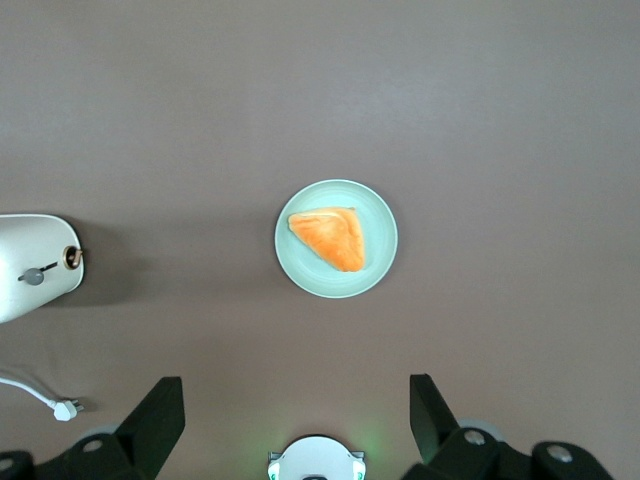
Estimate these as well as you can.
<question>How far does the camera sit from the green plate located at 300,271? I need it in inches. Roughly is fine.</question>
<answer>26 in.</answer>
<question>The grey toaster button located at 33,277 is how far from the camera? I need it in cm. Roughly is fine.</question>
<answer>51 cm.</answer>
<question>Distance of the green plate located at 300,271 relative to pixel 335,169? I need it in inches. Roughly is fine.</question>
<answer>7 in.</answer>
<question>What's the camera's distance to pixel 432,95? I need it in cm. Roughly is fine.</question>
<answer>60 cm.</answer>
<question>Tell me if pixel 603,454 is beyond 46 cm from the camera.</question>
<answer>Yes.</answer>
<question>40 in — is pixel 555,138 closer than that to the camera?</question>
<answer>Yes.</answer>
